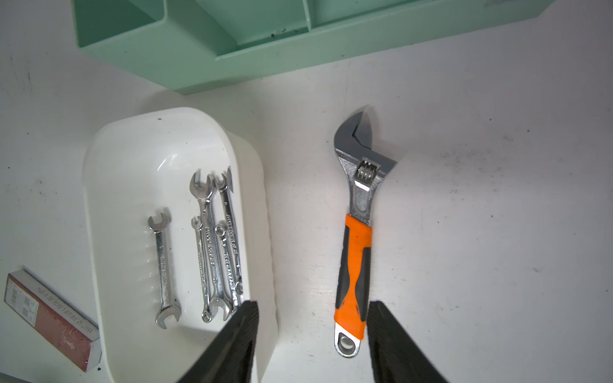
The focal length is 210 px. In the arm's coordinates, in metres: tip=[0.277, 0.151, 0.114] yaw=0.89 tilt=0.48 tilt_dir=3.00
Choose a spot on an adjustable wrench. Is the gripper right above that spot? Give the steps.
Adjustable wrench: pixel (356, 259)
Going straight down, the gripper lands at: (338, 243)
Gap right in the picture: about 0.016 m
Gap up in the picture: about -0.007 m
Picture right, in the arm's axes = (cos(yaw), sin(yaw)) = (cos(0.89), sin(0.89)) = (0.629, 0.777)
Picture up, in the arm's axes = (-sin(yaw), cos(yaw)) = (-0.777, 0.629)
Move = gap right * picture right + gap up * picture up = 0.016 * (0.629, 0.777) + (-0.007) * (-0.777, 0.629) = (0.016, 0.008) m
Target = tip + move = (0.277, 0.151) + (0.016, 0.008) = (0.293, 0.159) m
Length of the move = sqrt(0.016^2 + 0.008^2) = 0.018 m
Lined up (within 0.02 m)? 0.018 < 0.02, so yes
